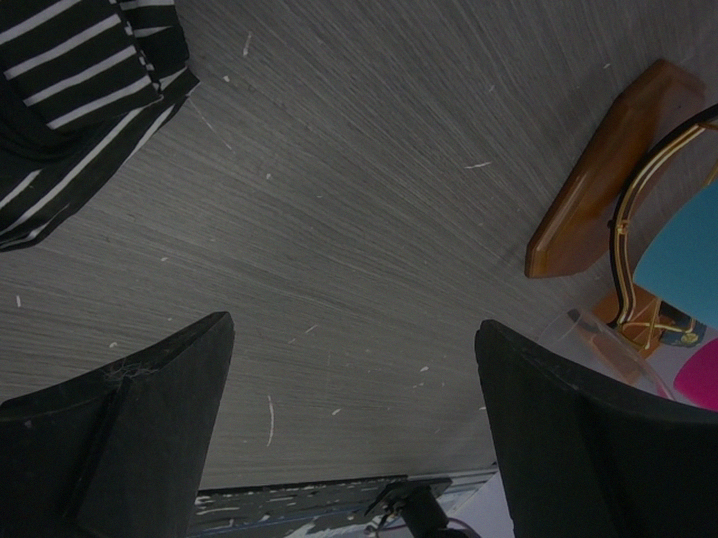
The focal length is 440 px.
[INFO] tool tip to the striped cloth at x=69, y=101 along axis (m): 0.059
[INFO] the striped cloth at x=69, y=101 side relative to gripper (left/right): left
